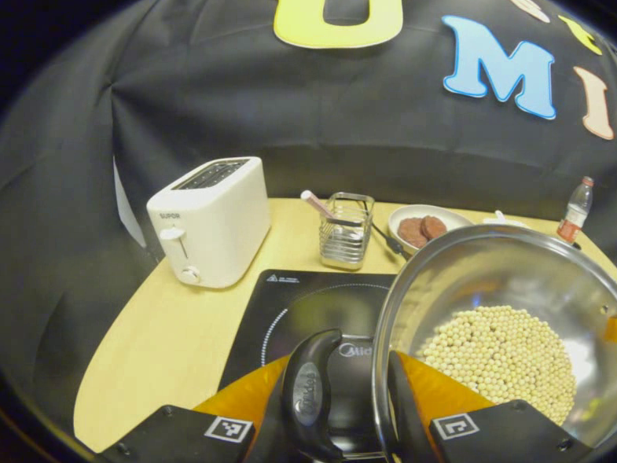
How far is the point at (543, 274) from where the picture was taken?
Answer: 17.0 cm.
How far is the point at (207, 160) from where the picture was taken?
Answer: 62.5 cm.
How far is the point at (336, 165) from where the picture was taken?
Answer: 59.3 cm.
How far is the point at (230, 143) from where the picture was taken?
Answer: 59.1 cm.
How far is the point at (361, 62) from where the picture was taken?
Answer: 43.7 cm.
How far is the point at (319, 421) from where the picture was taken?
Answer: 7.1 cm.
